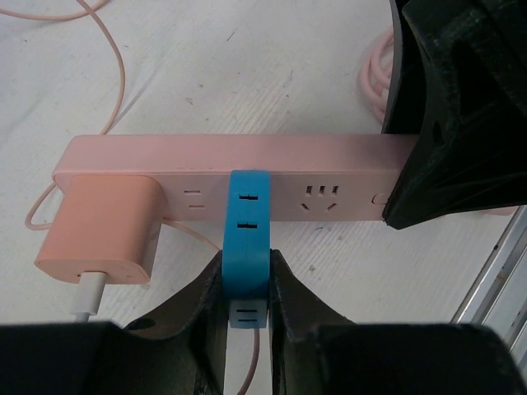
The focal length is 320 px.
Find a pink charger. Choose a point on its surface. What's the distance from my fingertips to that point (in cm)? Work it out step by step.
Where the fingertips would meet: pixel (251, 253), depth ≈ 14.8 cm
Pink charger: pixel (103, 222), depth ≈ 12.7 cm
Ahead = object depth - fingertip depth = 12.7 - 14.8 = -2.1 cm
Right of the fingertips ≈ -5.8 cm
Down from the fingertips ≈ -1.5 cm
Distance = √(ahead² + right² + down²) = √((-2.1)² + (-5.8)² + (-1.5)²) = 6.3 cm
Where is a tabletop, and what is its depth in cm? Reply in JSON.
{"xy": [246, 57], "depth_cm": 25.5}
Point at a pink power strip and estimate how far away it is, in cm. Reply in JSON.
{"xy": [207, 152], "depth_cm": 14.7}
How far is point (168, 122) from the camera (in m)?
0.246
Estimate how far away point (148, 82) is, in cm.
24.7
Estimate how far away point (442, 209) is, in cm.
15.2
